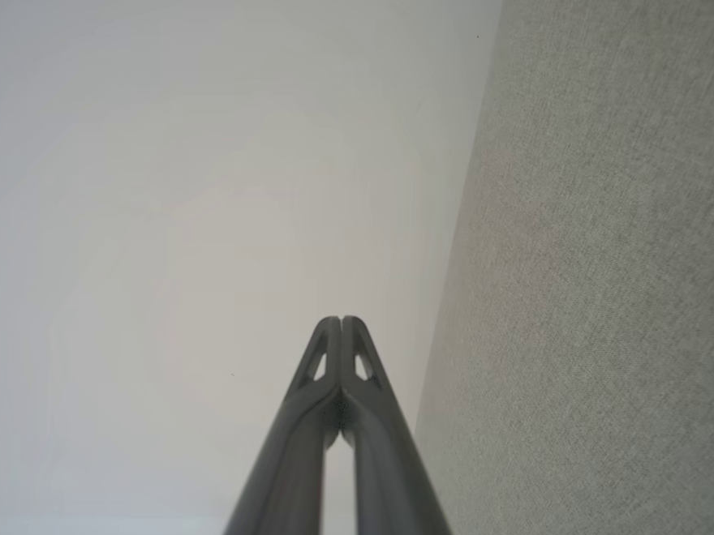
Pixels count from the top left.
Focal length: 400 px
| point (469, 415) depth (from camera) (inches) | 13.6 |
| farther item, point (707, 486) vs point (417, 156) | point (417, 156) |
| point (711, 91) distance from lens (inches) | 5.2 |
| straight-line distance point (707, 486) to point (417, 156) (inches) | 17.9 |
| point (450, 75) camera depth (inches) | 19.7 |
